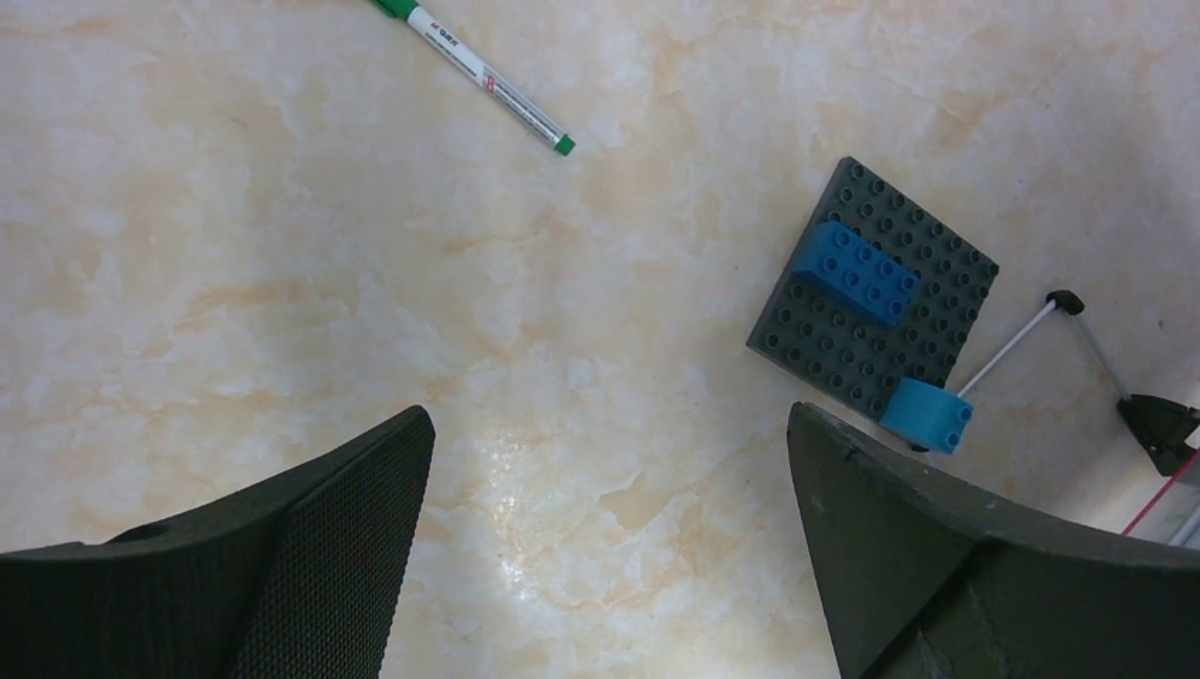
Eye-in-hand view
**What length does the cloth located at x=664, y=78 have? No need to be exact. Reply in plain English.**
I can't find the cloth in this picture.

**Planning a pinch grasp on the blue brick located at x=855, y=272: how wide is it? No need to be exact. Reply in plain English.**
I'd say 4cm.

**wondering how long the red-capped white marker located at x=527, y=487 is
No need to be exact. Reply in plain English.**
I can't find the red-capped white marker in this picture.

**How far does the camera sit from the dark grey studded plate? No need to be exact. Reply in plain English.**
Its depth is about 37cm.

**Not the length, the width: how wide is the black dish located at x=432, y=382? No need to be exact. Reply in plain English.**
I can't answer that: there isn't a black dish in the photo.

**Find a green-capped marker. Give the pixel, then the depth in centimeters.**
x=483, y=78, 30cm

